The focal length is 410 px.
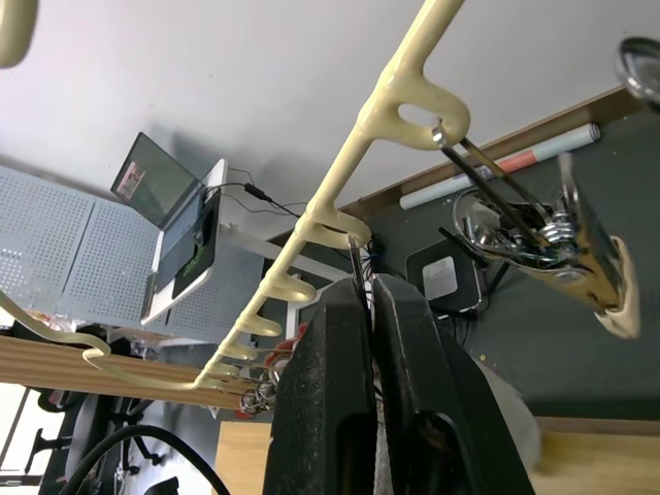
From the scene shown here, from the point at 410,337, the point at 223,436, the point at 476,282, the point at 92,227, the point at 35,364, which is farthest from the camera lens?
the point at 92,227

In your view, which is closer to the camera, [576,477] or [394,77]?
[394,77]

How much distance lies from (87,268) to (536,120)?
150.4 cm

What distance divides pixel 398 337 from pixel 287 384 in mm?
21

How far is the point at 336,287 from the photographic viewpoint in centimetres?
8.8

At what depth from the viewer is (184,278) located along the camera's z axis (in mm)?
1082

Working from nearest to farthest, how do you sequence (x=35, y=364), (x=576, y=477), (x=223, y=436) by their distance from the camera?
(x=576, y=477)
(x=35, y=364)
(x=223, y=436)

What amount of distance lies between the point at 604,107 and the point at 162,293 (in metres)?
1.268

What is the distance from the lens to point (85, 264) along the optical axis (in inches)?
55.87

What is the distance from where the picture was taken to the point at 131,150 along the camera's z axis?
1170mm

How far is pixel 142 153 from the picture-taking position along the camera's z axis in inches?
45.69

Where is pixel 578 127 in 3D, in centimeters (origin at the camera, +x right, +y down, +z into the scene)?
(62.8, -29.7, 101.0)

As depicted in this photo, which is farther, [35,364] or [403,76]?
[35,364]

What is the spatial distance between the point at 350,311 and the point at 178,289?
110.4 cm

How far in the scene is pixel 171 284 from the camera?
114.8cm

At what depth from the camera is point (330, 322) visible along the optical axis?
74 mm

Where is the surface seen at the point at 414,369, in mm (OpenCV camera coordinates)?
(13, 20, 65)

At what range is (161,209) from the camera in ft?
4.169

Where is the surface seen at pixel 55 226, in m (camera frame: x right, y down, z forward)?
(-0.958, -0.063, 1.387)

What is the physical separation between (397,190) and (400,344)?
128.1cm

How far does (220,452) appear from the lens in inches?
26.10

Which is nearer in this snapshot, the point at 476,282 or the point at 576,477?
the point at 576,477
